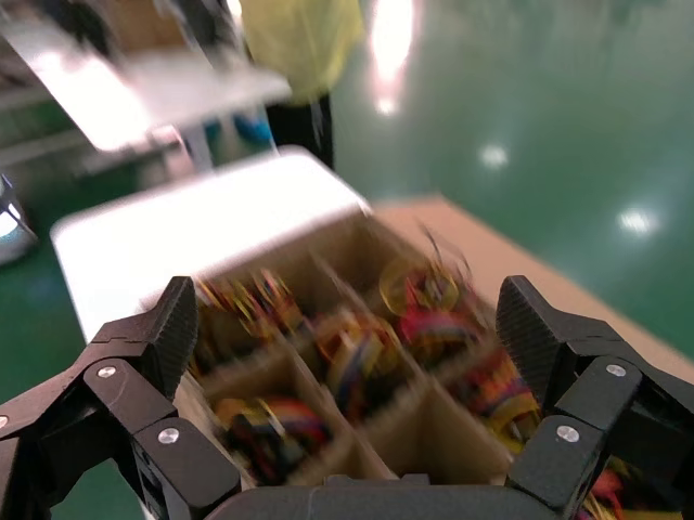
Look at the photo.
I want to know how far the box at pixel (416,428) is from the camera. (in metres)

0.390 metres

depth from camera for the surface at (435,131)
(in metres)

2.351 metres

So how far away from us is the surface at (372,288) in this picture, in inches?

20.6 inches

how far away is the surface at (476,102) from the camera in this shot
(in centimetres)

257.5 centimetres

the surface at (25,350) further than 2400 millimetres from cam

No

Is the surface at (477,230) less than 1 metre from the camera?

Yes

